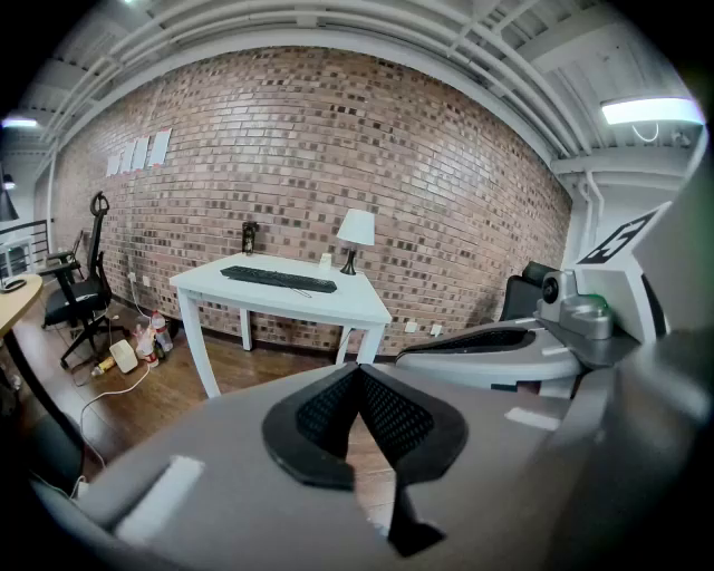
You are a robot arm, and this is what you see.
d(the brick wall at pixel <336, 145>, the spot at pixel <326, 326>) = 1208 mm
farther from camera (the spot at pixel <326, 326> vs the brick wall at pixel <336, 145>) = The spot at pixel <326, 326>
nearest pick (the spot at pixel <277, 265>, the spot at pixel <227, 356>) = The spot at pixel <277, 265>
the spot at pixel <376, 254> range from camera = 1089 mm
viewer distance to the spot at pixel <244, 214> = 904 mm
the spot at pixel <343, 151> camera distance = 863 mm
the spot at pixel <356, 279> camera depth = 903 mm
